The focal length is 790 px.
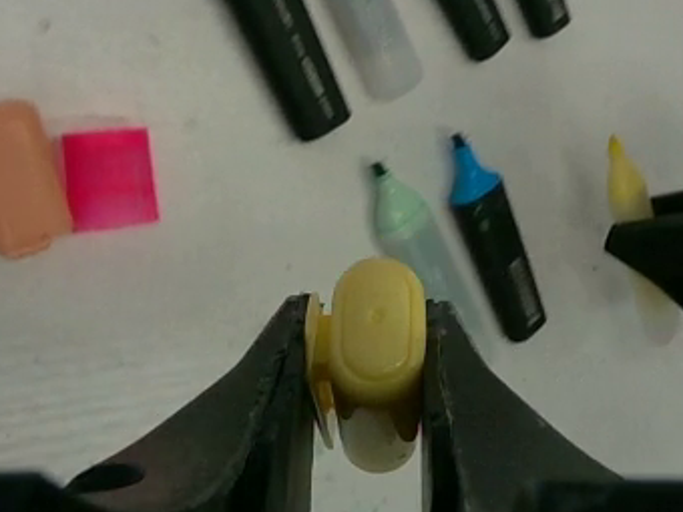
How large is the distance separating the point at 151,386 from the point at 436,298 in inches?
4.49

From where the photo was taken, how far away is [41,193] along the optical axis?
0.751 ft

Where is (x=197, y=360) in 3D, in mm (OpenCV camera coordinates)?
(-48, 35, 277)

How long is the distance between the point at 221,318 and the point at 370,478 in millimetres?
94

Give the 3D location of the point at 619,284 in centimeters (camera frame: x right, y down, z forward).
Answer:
(14.6, 1.5, 40.1)

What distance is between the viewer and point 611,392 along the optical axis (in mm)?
402

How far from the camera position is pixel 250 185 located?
283 mm

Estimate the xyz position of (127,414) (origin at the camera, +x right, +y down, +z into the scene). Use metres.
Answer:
(-0.068, 0.050, 0.266)

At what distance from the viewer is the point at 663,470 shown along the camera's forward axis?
1.414 ft

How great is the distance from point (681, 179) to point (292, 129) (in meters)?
0.254

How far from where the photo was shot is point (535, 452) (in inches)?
3.13

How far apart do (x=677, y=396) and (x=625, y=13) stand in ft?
0.713

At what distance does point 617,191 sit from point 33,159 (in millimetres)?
239

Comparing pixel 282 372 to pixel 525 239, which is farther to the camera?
pixel 525 239

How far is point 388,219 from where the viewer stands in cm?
30.7

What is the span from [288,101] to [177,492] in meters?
0.223

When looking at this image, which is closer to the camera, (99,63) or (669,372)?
(99,63)

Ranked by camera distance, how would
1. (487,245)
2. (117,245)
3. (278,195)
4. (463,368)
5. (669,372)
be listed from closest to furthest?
(463,368)
(117,245)
(278,195)
(487,245)
(669,372)

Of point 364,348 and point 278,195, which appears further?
point 278,195

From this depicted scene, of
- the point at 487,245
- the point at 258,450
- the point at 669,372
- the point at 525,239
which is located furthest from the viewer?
the point at 669,372

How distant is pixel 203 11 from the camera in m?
0.269

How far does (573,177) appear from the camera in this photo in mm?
377

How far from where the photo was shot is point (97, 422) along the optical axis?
261mm
